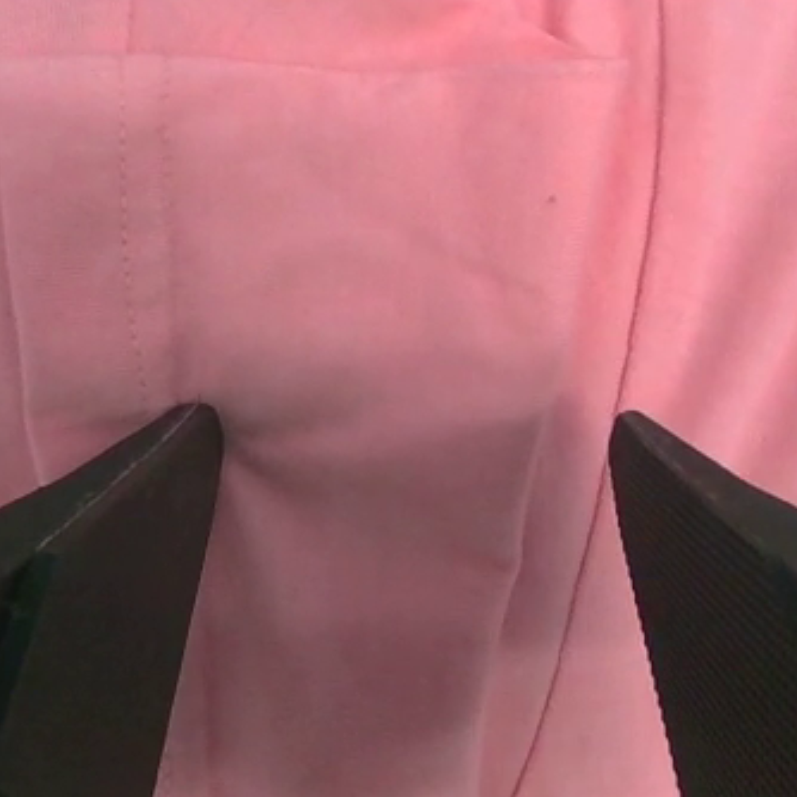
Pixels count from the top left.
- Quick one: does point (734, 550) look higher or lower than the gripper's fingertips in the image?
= lower
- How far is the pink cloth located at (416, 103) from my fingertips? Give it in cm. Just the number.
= 5.2
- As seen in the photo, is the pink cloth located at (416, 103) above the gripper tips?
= yes
